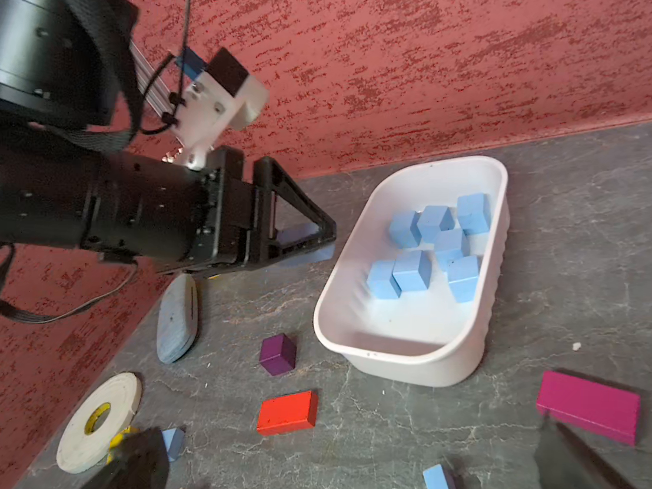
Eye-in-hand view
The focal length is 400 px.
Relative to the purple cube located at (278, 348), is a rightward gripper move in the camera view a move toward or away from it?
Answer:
away from
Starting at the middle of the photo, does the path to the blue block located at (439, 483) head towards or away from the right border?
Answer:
towards
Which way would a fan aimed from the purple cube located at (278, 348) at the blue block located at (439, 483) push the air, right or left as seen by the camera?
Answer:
right
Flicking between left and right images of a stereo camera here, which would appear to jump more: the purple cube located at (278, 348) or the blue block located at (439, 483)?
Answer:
the blue block
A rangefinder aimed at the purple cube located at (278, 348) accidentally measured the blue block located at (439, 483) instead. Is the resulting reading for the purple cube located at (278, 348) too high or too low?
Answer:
too low
